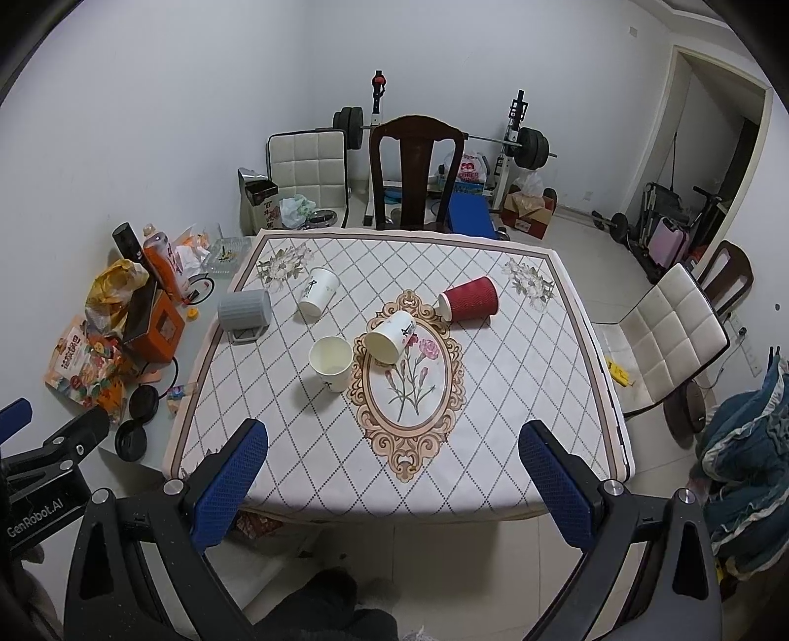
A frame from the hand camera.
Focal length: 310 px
After a quarter turn clockwise, is the white cup at (391,337) above or below the grey mug at (245,308)?
Below.

If a crop box centered on the red cup at (469,300) were slid until it was centered on the grey mug at (245,308), would it slide left or right?
Left.

